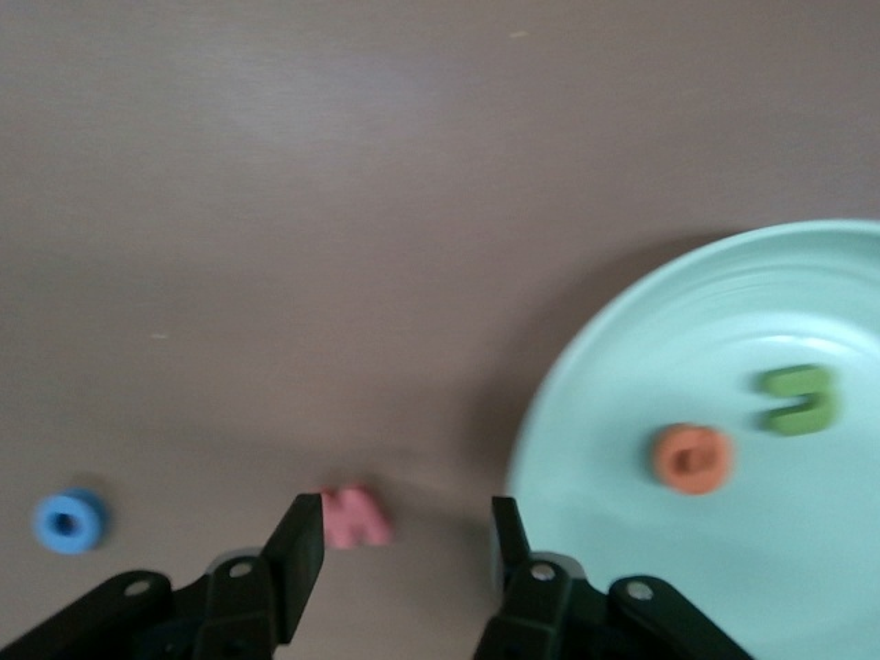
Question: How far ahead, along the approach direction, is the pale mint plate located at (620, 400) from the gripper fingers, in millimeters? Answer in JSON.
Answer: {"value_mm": 34}

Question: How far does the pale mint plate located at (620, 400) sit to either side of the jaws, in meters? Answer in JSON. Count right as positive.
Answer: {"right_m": 0.076}

